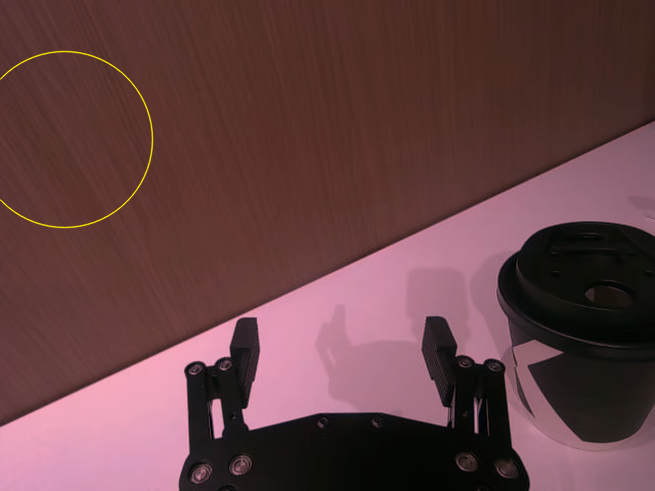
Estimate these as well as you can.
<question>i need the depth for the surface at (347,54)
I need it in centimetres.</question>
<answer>35.5</answer>
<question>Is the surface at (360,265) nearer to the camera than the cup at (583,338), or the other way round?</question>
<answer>cup at (583,338)</answer>
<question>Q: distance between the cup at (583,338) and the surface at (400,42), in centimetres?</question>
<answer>30.3</answer>
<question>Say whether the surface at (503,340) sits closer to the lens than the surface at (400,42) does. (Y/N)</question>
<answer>Y.</answer>
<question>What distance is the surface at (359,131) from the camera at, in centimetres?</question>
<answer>39.0</answer>
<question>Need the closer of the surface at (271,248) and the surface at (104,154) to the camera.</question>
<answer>surface at (104,154)</answer>
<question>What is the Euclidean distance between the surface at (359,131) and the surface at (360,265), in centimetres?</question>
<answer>13.8</answer>
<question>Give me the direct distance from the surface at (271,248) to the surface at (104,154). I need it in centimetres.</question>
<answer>16.4</answer>
